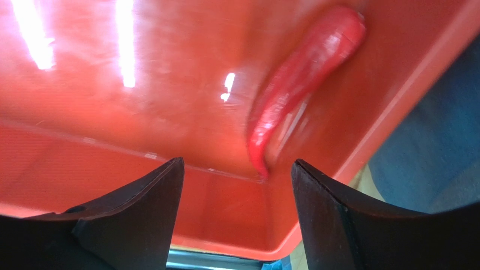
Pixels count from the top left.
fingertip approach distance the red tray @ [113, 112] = 0.066 m
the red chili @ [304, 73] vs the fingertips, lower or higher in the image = Higher
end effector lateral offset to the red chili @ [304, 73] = Right: 0.047 m
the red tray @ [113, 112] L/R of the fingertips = Left
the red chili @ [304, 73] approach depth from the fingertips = 0.056 m
